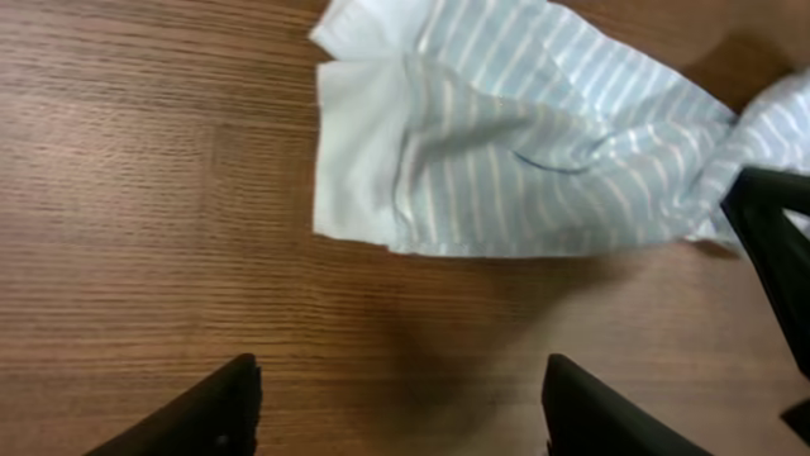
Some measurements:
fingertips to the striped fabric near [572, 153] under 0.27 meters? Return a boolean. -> True
